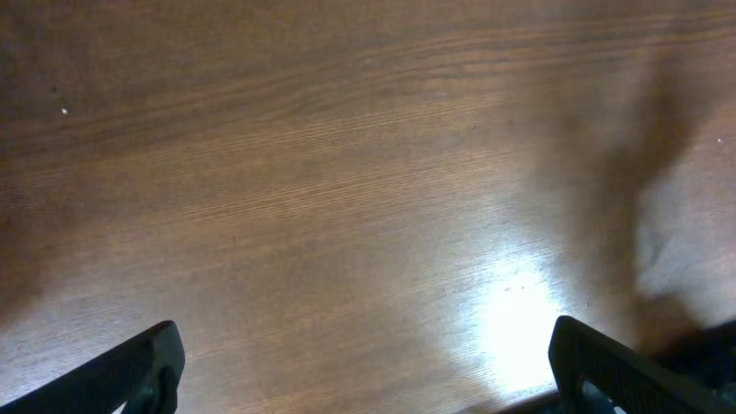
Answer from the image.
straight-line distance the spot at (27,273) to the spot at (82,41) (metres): 0.168
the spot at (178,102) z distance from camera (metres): 0.274
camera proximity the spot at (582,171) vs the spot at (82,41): spot at (82,41)
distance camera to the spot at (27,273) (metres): 0.264
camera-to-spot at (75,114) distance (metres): 0.260
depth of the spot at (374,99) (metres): 0.304
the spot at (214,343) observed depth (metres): 0.298
